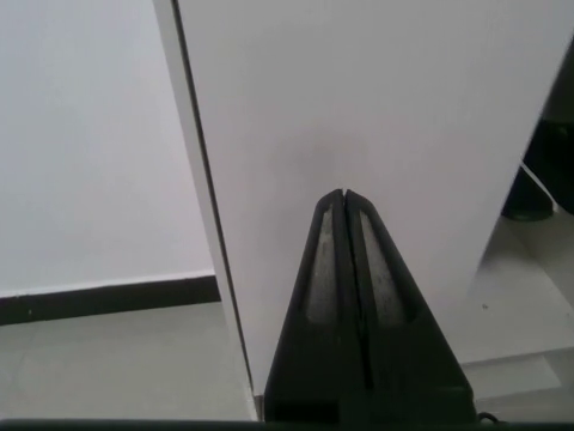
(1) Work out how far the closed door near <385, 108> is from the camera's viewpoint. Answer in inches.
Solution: ~9.4 in
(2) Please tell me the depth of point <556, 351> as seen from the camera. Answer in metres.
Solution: ~0.510 m
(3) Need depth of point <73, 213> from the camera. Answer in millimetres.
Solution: ~592 mm
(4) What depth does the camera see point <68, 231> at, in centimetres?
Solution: ~60.9 cm
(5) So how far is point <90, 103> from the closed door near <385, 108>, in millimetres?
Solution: ~396 mm
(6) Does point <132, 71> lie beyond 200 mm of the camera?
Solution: yes
